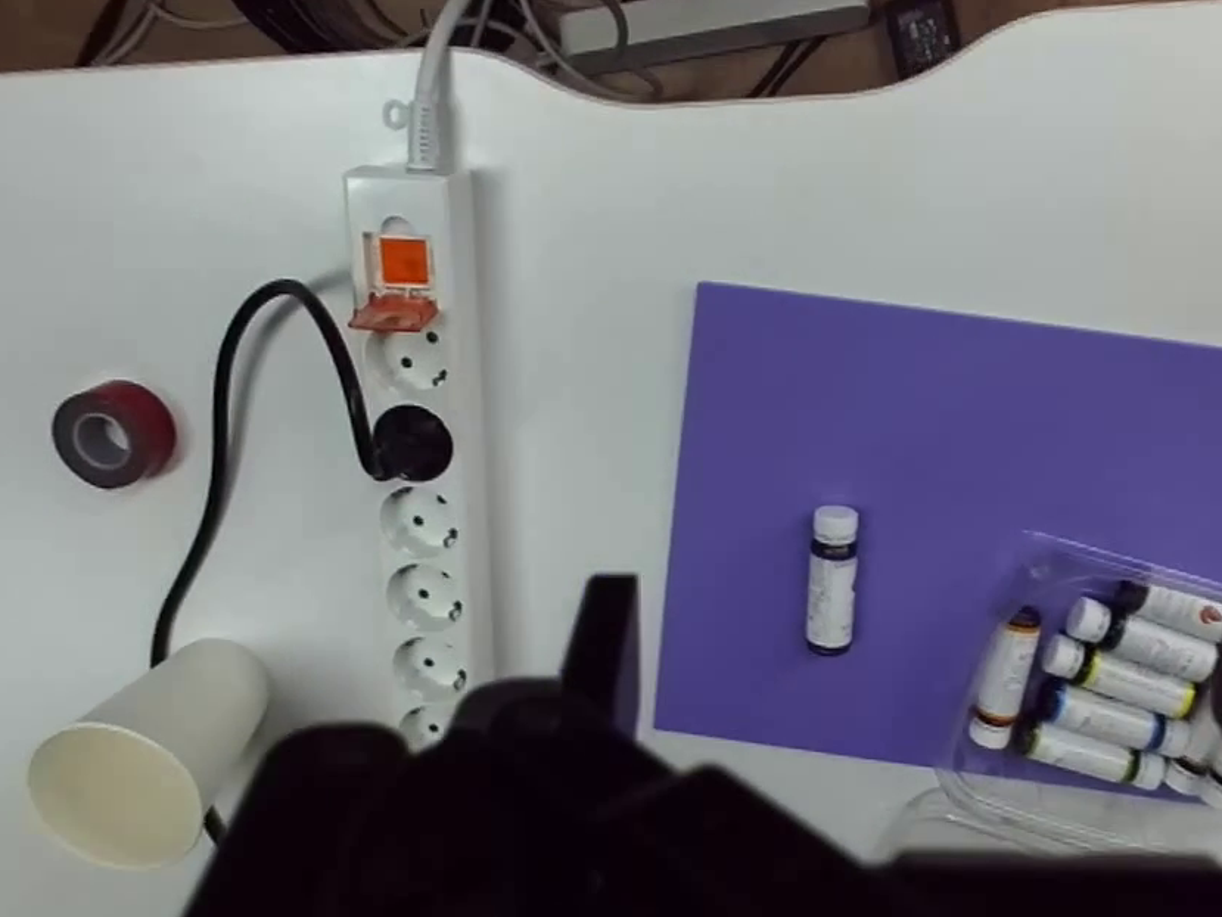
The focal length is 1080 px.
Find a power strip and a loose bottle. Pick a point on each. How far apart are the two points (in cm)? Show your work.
Power strip: at (428, 559), depth ≈ 55.2 cm
Loose bottle: at (830, 597), depth ≈ 55.5 cm
Difference in the image plane ≈ 20.7 cm
Depth difference = 55.5 - 55.2 = 0.3 cm
Straight-line distance = √(difference in the image plane² + depth difference²) = √(20.7² + 0.3²) = 20.7 cm
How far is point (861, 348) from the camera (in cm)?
53.1
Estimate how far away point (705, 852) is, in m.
0.087
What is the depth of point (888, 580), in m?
0.573
